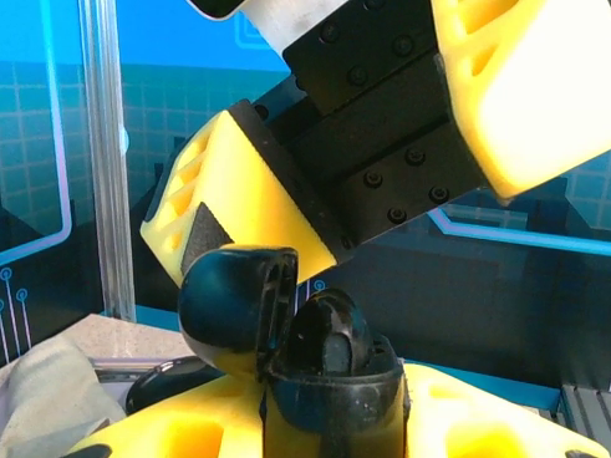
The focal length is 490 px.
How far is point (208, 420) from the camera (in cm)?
6.8
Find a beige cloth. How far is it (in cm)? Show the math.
Pixel: (59, 400)
Opposite edges: (1, 435), (93, 372)
Apparent size = √((93 - 1)² + (435 - 372)²) = 112 px
Real size ≈ 12.7 cm
Distance from the camera = focal length × real size / apparent size = 490 × 12.7 / 112 = 55.6 cm
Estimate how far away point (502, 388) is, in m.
0.687
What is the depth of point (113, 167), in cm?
77.9
